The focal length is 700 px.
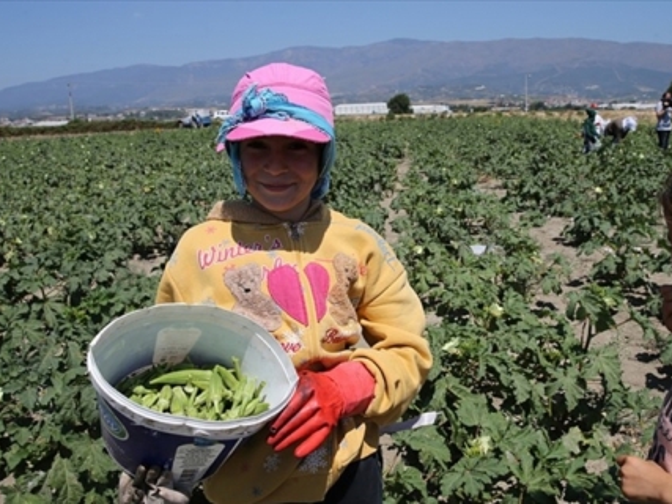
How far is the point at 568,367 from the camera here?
3.88m

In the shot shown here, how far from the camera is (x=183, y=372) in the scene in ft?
5.14

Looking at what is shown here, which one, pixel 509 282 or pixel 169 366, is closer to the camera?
pixel 169 366

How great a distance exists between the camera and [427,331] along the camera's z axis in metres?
4.31

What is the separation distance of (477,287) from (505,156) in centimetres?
1258

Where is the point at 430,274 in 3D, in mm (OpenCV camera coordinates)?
(798, 192, 5859)

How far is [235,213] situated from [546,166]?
13.5 meters

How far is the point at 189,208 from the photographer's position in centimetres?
1017

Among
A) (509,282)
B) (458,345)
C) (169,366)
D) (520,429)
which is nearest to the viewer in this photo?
(169,366)

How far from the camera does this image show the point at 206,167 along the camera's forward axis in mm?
17000

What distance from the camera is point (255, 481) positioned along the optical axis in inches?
63.0

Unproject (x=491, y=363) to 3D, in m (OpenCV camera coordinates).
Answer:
(0.88, 0.63, 3.88)

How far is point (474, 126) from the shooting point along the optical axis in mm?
31225

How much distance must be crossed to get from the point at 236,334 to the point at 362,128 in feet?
109

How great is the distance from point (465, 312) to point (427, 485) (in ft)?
8.05

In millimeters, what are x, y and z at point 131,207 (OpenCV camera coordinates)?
(-3194, -704, 11235)

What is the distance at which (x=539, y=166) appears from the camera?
48.8 feet

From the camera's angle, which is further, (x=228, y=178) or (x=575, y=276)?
(x=228, y=178)

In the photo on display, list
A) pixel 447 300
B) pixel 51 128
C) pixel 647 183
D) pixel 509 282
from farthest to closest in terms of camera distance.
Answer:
pixel 51 128, pixel 647 183, pixel 509 282, pixel 447 300

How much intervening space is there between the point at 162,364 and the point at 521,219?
24.8 feet

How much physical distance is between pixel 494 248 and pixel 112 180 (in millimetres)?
11594

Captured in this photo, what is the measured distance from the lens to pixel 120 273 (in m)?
6.41

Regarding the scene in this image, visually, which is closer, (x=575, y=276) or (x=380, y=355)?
(x=380, y=355)
